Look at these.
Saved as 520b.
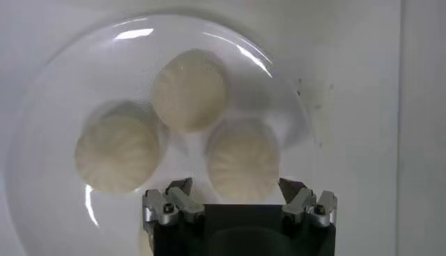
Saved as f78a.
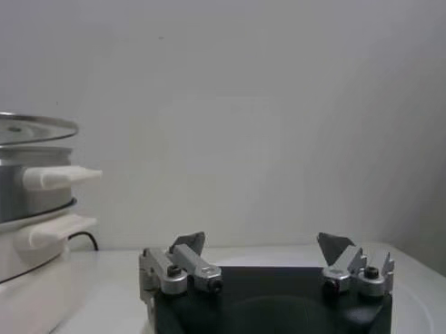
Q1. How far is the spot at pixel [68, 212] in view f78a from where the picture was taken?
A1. 395 millimetres.

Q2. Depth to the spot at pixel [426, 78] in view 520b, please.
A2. 306 millimetres.

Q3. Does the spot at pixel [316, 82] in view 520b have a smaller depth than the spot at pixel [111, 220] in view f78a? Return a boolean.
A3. True

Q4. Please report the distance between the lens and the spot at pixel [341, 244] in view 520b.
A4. 294 millimetres.

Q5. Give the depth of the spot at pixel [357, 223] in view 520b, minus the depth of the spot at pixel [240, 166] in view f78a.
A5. -365 millimetres.

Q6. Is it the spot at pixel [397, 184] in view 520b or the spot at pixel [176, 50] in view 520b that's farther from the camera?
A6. The spot at pixel [397, 184] in view 520b.

